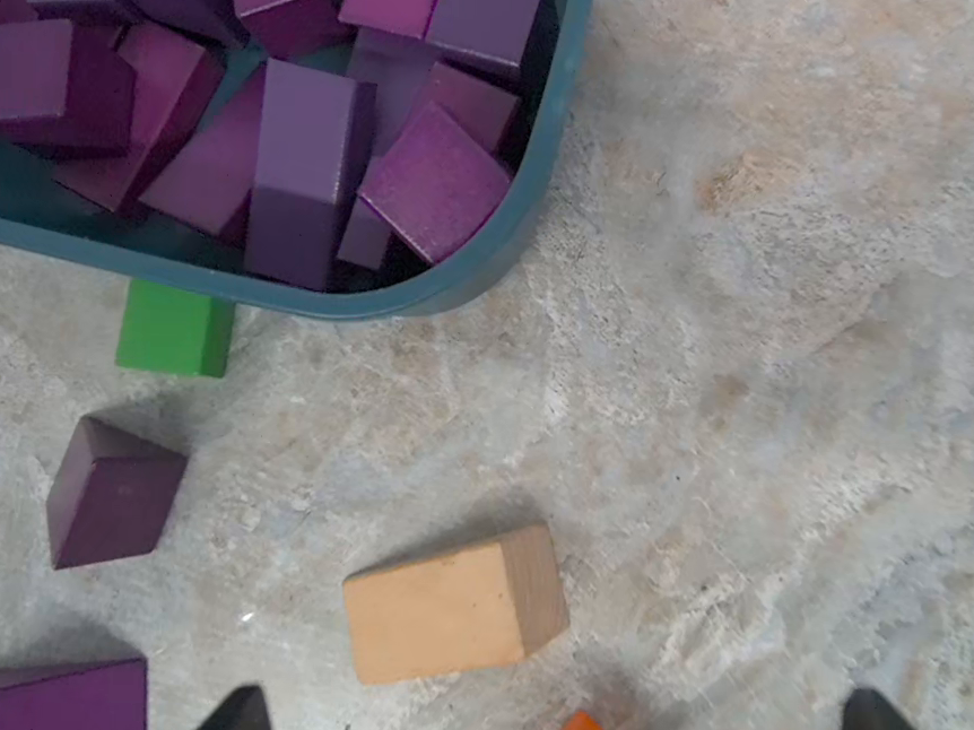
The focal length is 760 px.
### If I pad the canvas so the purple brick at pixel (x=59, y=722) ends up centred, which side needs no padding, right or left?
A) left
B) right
B

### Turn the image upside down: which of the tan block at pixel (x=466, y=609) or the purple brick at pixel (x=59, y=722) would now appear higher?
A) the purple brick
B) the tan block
A

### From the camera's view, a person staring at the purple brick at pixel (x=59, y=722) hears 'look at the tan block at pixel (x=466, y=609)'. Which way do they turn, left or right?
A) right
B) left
A

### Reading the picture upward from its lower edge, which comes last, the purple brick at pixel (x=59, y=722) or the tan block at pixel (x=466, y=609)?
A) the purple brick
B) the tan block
B

